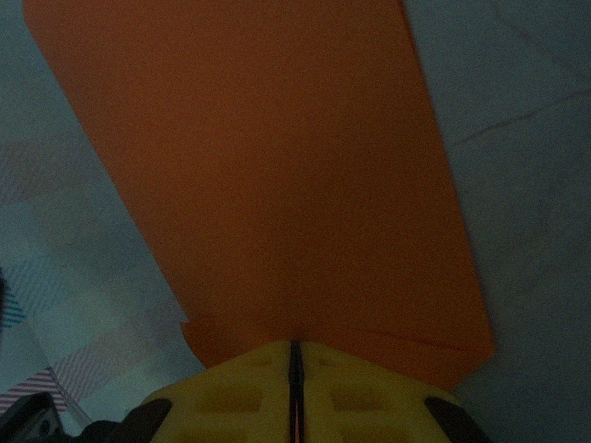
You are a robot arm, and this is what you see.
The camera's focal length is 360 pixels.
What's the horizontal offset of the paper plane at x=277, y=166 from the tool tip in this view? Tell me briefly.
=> Roughly 0.004 m left.
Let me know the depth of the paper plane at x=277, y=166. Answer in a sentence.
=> It's roughly 0.075 m from the lens.
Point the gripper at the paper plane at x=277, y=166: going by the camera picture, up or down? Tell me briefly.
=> Up from the camera's view.
